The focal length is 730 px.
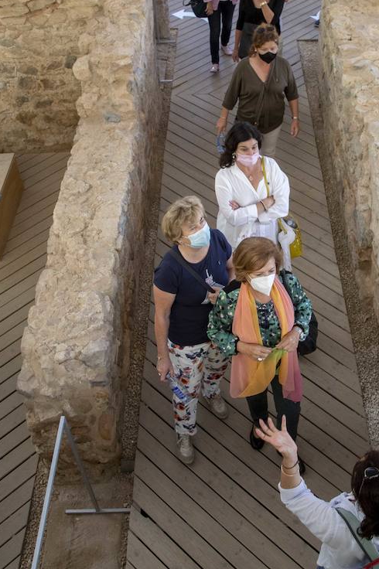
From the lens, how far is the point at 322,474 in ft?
11.9

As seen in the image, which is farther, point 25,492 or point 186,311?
point 25,492

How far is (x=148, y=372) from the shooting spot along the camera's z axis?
414 cm

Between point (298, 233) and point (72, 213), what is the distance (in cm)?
126

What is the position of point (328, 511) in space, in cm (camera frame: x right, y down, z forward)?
(44, 71, 237)

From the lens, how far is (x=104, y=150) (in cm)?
452

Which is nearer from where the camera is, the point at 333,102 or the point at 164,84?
the point at 333,102

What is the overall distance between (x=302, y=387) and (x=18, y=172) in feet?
9.65

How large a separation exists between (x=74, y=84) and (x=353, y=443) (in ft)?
11.5

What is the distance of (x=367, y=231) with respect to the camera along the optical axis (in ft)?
13.9

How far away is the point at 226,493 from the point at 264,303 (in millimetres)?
1122

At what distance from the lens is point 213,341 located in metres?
3.10

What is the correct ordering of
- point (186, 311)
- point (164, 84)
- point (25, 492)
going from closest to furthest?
1. point (186, 311)
2. point (25, 492)
3. point (164, 84)

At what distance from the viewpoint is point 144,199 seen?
5.02 m

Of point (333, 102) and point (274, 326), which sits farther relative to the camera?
point (333, 102)

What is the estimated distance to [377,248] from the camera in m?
4.05

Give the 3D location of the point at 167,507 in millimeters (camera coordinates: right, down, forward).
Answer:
(-95, 1031, 3555)

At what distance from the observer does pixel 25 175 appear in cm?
574

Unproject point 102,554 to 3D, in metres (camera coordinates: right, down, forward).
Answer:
(-0.39, 1.21, 3.51)

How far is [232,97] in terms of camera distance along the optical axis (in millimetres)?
4518

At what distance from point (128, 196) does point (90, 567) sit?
196 cm

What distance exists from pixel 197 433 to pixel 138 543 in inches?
24.8

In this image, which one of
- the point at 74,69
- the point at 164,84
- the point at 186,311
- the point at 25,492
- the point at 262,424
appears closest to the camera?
the point at 262,424
